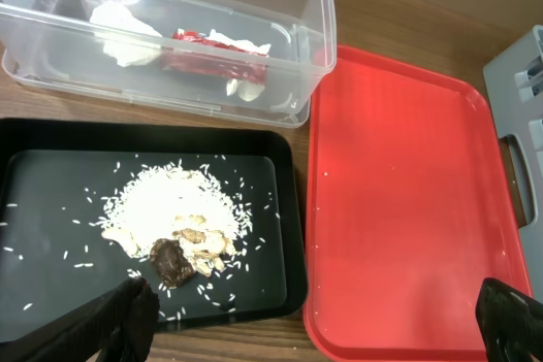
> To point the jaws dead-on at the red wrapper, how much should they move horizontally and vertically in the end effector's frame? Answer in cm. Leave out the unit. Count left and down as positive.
+11.9, -3.1
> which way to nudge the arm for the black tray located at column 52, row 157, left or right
left
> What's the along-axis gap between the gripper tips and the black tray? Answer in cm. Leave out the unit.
21.9
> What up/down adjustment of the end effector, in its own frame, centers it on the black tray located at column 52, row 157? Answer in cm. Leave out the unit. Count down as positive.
+4.9
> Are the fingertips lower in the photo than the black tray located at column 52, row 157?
yes
